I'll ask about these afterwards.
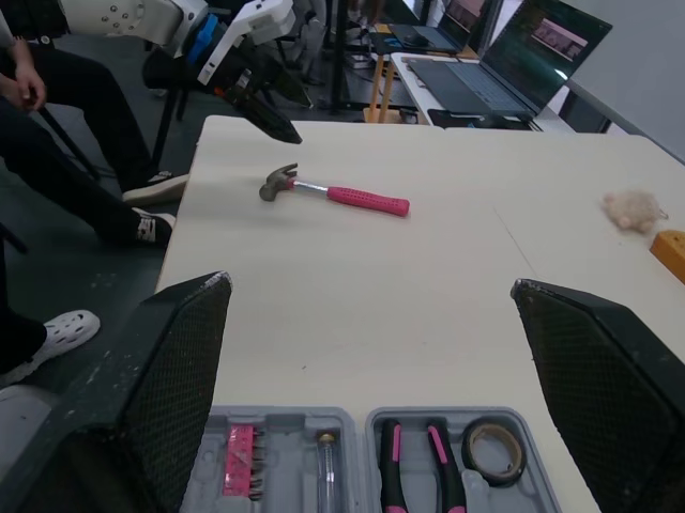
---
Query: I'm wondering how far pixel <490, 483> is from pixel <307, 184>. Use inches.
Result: around 14.6 inches
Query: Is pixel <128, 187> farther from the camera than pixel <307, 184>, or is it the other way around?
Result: pixel <128, 187>
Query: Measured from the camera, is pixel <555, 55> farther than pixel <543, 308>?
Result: yes
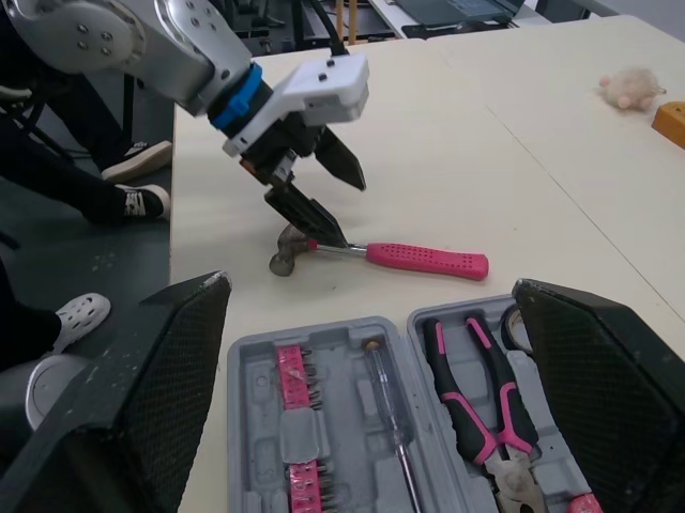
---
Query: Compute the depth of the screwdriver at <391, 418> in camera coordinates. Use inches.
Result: around 10.3 inches
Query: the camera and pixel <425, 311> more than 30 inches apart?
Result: no
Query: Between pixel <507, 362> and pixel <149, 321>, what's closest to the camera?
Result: pixel <149, 321>
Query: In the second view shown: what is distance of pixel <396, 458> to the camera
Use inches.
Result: around 9.5 inches
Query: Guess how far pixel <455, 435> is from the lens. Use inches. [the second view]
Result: around 9.9 inches
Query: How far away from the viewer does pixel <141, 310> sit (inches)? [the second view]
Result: around 2.8 inches
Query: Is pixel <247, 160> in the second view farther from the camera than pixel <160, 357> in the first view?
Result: yes
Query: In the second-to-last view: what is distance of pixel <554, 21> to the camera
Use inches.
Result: around 41.7 inches
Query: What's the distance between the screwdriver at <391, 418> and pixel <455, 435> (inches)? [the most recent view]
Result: around 1.6 inches
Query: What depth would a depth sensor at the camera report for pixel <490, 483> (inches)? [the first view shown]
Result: around 10.8 inches
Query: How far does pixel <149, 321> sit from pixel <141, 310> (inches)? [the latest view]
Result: around 0.2 inches
